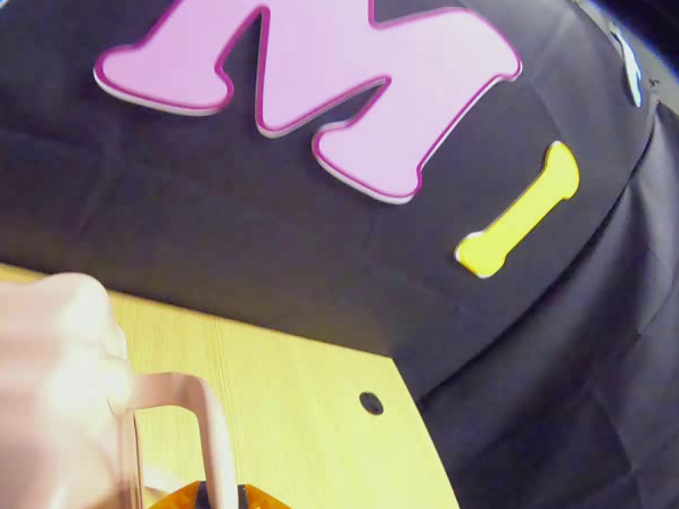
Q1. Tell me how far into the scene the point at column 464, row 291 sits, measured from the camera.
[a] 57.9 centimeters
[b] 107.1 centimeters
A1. a

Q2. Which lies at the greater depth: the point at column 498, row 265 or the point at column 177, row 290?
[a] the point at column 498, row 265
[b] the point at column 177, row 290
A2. a

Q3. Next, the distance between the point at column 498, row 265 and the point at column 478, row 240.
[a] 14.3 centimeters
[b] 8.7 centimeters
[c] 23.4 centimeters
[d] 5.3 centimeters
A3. b

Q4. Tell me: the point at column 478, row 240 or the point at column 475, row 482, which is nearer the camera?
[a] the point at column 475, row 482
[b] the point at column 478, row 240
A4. b

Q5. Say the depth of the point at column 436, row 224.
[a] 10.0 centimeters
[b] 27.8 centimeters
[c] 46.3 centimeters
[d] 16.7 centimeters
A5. c

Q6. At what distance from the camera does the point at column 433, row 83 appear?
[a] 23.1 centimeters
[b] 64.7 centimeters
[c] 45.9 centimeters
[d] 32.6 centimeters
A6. d

